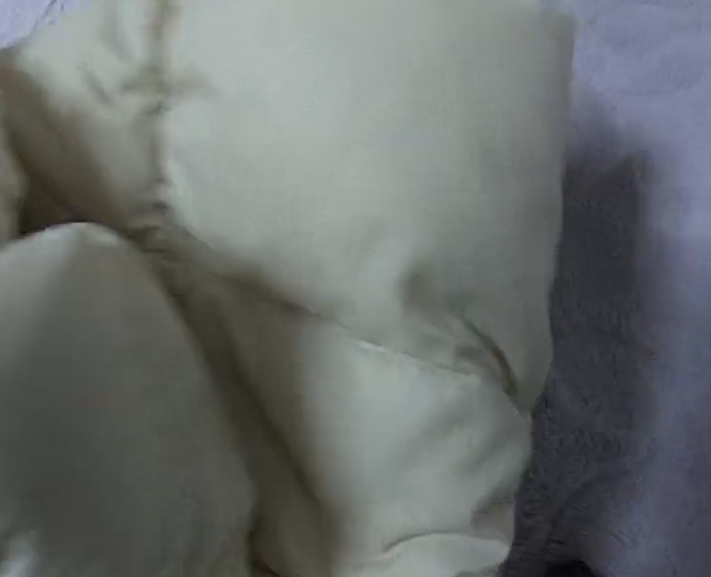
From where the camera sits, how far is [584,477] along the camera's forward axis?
111mm

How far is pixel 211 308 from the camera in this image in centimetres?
8.8

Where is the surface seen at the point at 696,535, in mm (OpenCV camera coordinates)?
(71, 45, 97)

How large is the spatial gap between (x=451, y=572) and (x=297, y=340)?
0.130 ft

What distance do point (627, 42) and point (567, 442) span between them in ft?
0.304

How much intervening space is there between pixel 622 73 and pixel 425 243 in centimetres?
8.3

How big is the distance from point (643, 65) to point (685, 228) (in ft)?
0.129

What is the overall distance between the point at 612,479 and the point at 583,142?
0.072m

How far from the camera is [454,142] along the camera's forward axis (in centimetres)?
7.4

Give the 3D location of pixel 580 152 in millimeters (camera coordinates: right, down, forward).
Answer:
(50, -32, 123)

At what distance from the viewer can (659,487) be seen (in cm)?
10.3

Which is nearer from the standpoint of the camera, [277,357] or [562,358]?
[277,357]

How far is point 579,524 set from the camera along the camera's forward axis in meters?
0.109

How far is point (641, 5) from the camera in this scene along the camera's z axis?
0.119 metres

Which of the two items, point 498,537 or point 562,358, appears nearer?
point 498,537

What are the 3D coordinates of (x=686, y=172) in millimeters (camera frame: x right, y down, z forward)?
(71, -28, 111)

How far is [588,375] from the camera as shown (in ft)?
0.375

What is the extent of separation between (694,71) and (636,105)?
0.018 m

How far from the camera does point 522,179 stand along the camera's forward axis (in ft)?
0.249

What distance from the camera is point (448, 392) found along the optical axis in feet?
0.248
